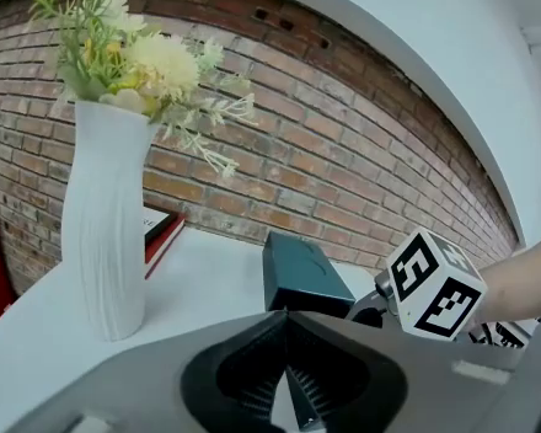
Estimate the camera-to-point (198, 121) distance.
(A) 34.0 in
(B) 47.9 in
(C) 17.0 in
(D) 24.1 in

C

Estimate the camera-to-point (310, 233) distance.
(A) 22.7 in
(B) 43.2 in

A

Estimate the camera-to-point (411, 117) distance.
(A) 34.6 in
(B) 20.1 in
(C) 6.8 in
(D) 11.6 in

B

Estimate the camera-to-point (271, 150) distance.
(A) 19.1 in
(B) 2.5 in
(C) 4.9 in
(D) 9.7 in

A

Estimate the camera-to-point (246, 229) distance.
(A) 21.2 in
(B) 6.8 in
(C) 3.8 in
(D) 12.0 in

A

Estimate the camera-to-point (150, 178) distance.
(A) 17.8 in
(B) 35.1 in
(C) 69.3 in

A

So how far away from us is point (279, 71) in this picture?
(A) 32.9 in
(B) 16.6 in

B

